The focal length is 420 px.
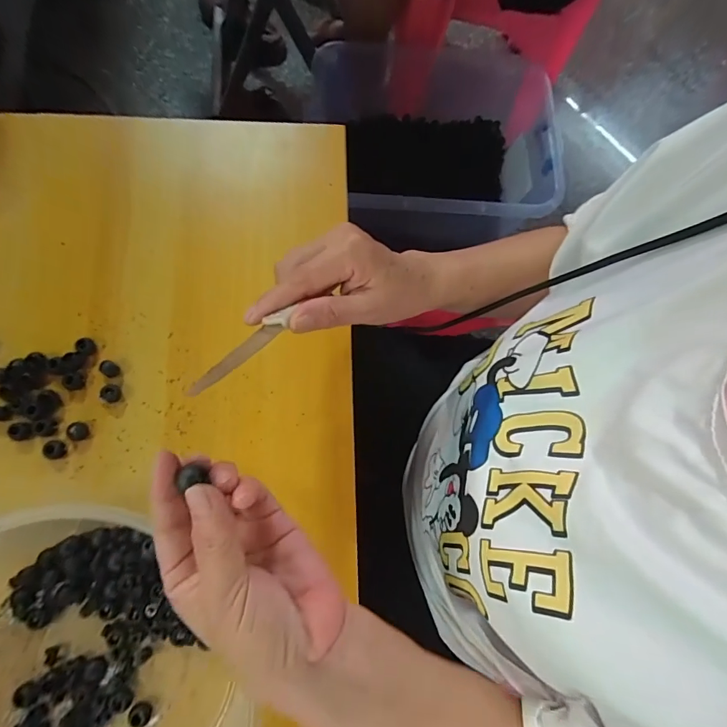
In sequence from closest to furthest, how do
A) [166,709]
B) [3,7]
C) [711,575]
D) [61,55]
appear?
[711,575] < [166,709] < [3,7] < [61,55]

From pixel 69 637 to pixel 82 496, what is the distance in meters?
0.10

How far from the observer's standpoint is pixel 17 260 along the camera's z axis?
374 mm

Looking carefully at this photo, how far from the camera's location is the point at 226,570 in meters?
0.19

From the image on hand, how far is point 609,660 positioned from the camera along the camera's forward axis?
0.18 meters

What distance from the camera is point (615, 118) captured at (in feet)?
4.26

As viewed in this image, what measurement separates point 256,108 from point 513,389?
1058mm

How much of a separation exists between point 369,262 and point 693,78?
1777 millimetres

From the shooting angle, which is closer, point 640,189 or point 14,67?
point 640,189

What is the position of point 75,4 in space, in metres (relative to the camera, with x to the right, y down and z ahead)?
(-0.755, -0.939, 1.082)

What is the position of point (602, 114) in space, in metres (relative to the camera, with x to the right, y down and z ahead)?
(0.727, -0.758, 1.288)

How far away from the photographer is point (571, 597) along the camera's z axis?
201mm

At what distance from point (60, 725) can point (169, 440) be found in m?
0.21

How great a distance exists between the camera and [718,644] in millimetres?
149

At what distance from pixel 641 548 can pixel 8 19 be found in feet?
5.27

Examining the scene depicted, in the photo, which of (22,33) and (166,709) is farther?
(22,33)

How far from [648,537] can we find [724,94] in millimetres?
1949

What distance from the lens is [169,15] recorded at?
1259 millimetres

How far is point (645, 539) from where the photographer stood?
18.0 centimetres

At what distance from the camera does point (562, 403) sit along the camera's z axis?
0.25m

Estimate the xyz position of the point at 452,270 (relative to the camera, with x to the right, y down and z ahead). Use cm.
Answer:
(7.1, -7.4, 33.6)

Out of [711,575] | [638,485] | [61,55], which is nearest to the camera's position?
[711,575]
